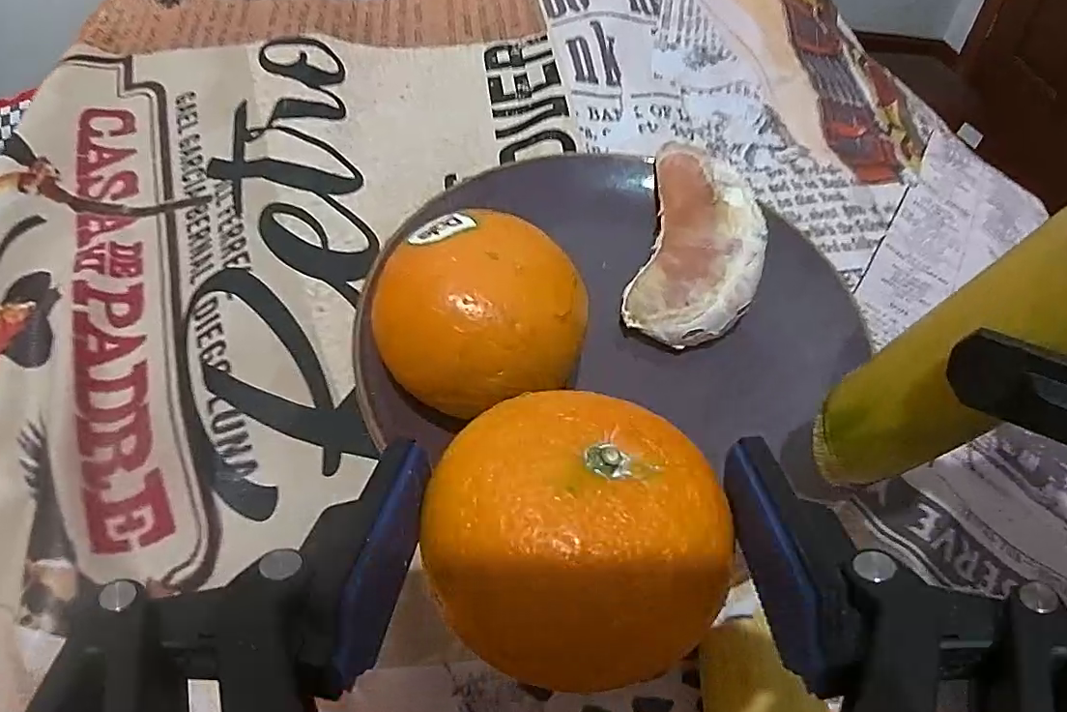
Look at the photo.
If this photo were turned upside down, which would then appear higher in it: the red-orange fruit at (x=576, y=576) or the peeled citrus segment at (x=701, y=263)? the red-orange fruit
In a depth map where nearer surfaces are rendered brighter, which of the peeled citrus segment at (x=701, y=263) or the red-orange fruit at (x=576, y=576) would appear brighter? the red-orange fruit
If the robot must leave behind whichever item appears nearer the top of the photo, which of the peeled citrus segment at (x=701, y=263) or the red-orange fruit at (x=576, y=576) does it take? the red-orange fruit
